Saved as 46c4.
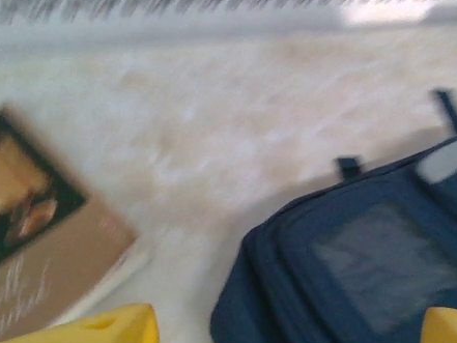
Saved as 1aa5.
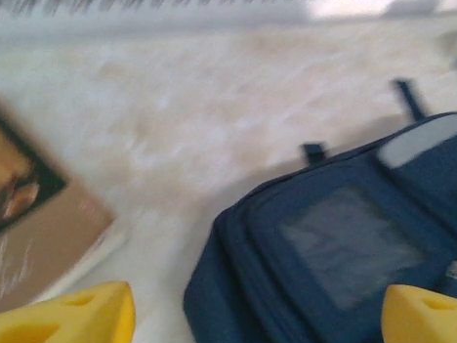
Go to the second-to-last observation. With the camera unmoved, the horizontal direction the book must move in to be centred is right.
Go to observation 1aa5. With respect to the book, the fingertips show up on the right side of the frame.
